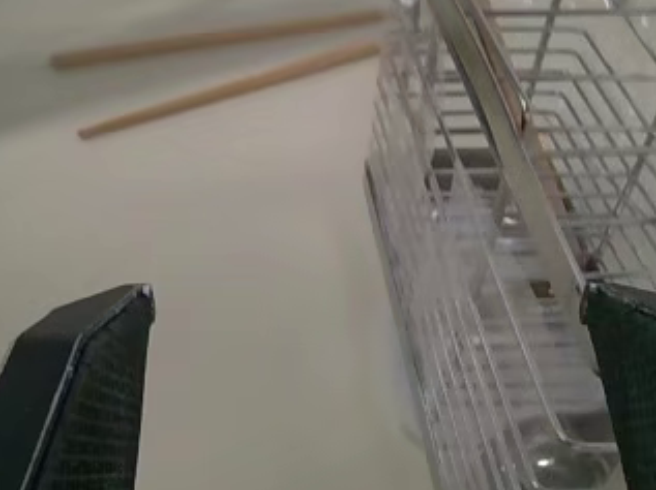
Operator: Assess if the point at <365, 391> is at a larger distance from the camera than the point at <36, 100>. Answer yes or no.
Robot: No.
Operator: I want the one farther from the camera, the point at <630, 470> or the point at <373, 342>.
Robot: The more distant is the point at <373, 342>.
Operator: Figure out whether the point at <561, 240> or the point at <197, 83> is nearer the camera.
Robot: Should be the point at <561, 240>.
Operator: Roughly how far is the point at <561, 240> from the point at <412, 94> in the actual scene?
Robot: I get 13.3 cm.
Operator: I need the actual distance from the point at <630, 470> to the point at <197, 83>, not the on-screen one.
Robot: 36.8 cm or so.
Operator: how far apart the point at <36, 100> and the point at <373, 342>
Robot: That's roughly 22.1 cm.
